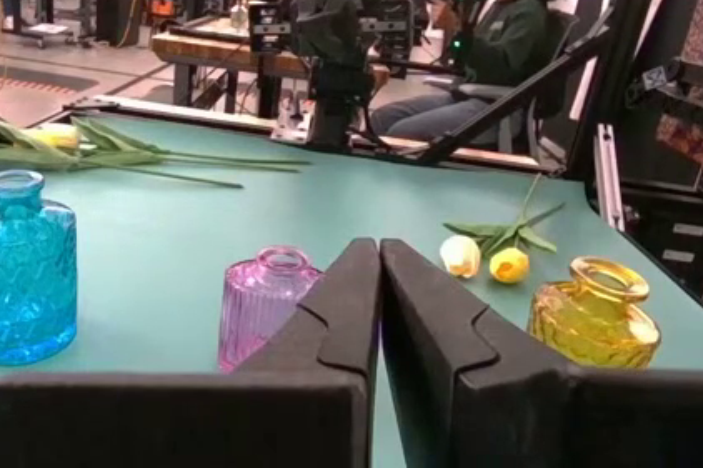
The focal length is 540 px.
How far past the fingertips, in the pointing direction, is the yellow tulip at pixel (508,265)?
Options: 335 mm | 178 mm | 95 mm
335 mm
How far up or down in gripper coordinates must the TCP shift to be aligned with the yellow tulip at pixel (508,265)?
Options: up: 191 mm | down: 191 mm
down: 191 mm
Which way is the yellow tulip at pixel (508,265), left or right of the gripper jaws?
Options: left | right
right
